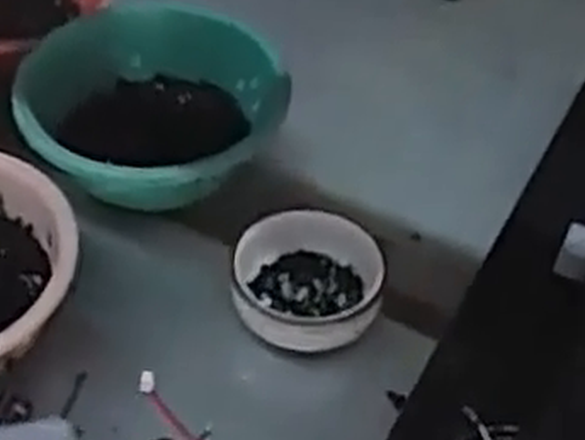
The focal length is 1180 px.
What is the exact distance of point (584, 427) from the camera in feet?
2.129

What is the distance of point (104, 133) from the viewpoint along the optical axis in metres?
0.878

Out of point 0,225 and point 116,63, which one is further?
point 116,63

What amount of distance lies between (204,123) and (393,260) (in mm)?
181

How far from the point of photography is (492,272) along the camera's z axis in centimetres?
75.5

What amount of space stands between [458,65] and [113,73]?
0.318 meters

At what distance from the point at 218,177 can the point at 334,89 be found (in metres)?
0.349

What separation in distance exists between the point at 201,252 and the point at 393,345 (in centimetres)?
15.1

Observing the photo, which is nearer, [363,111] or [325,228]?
[325,228]

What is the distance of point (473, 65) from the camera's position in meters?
1.031

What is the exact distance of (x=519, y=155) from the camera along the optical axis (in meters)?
1.040

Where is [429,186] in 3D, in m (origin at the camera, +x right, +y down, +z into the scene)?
(0.125, -0.031, 1.080)

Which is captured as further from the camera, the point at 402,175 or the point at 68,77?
the point at 402,175

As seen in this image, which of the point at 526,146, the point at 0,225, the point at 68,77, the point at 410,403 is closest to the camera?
the point at 410,403

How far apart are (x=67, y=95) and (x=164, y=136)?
87 millimetres

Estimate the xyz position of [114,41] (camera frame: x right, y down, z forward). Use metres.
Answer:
(-0.135, -0.136, 0.887)

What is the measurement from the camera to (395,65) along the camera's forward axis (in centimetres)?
105.9

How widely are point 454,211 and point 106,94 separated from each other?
0.354 metres

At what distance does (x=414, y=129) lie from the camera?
107.0cm

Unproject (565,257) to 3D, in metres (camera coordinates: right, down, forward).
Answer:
(0.172, 0.023, 0.752)

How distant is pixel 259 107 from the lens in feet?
2.814

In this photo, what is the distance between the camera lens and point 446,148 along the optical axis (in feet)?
3.486

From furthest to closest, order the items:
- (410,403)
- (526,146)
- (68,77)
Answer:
(526,146)
(68,77)
(410,403)
